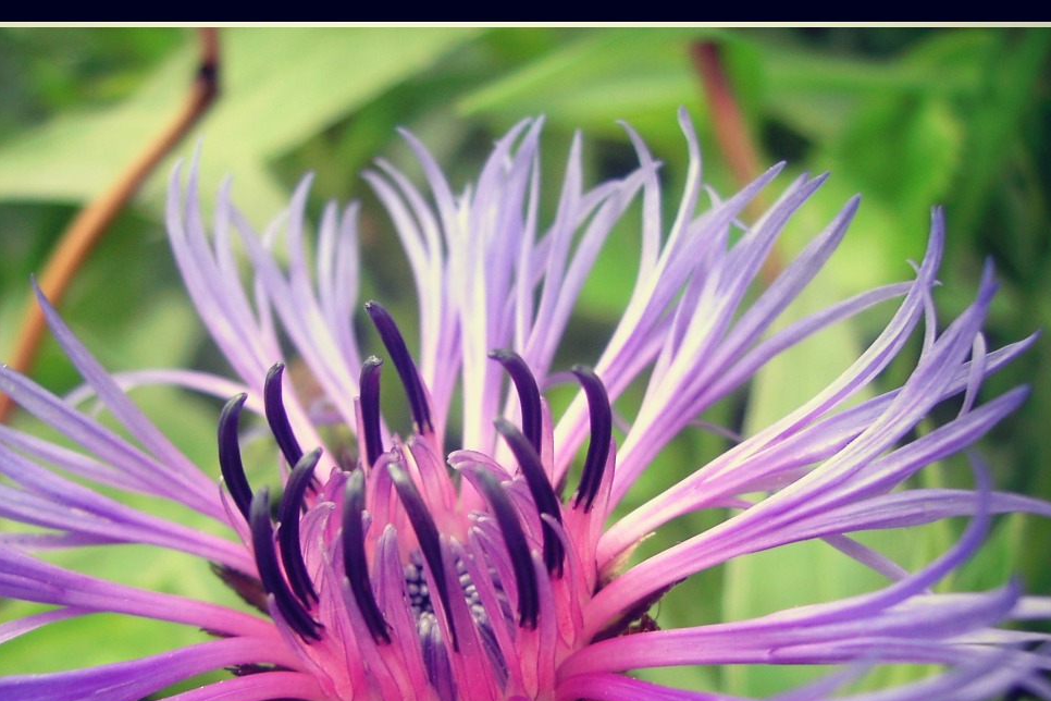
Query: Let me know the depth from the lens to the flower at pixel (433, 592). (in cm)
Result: 7.2 cm from the camera.
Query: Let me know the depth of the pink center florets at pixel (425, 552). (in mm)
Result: It's 71 mm away.
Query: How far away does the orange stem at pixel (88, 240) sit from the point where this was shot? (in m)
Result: The depth is 0.098 m.
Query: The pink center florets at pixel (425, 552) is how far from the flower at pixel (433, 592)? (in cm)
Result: About 0.2 cm apart.
